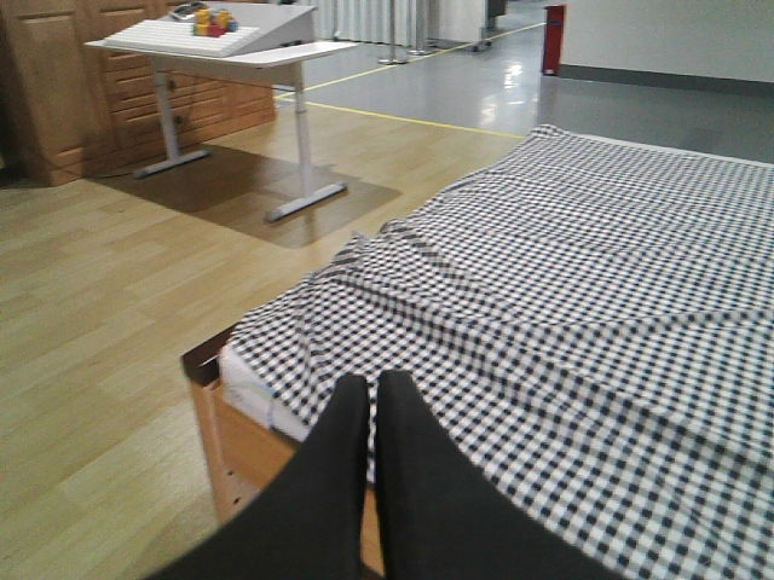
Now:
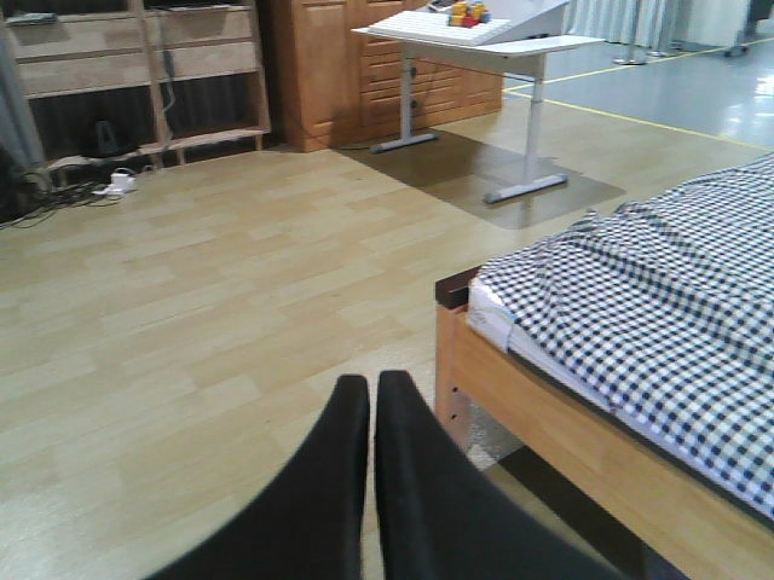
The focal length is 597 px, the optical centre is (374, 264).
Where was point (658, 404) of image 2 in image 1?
hidden
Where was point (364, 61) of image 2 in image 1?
[109, 76]
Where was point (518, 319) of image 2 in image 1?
[276, 393]
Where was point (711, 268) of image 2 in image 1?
[471, 289]
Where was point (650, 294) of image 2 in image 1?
[414, 331]
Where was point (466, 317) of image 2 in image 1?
[222, 394]
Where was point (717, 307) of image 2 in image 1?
[478, 341]
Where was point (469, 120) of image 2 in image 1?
[244, 131]
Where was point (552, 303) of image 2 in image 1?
[311, 367]
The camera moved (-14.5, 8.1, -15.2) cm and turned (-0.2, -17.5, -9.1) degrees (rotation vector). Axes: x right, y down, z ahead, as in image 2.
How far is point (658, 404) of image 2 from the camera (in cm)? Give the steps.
In image 1: hidden, so can't triangulate
Depth by eye ~ 80.3 cm
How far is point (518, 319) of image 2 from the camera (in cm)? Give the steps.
In image 1: (276, 393)
Lens distortion: small
Corrected for the turn = (276, 393) rotated by (0.2, 17.5, 9.1) degrees = (440, 387)
Shift in x = 440 - 518 = -78 px
Pixels from centre = 440 - 374 = 66 px
Depth = (focal length * move right - pixels from centre * move ahead) / shift = (597 * (-14.5) - 66 * (-15.2)) / (-78) = (-8656.5 - (-1003.2)) / (-78) = -7653.3 / (-78) = 98.1 cm
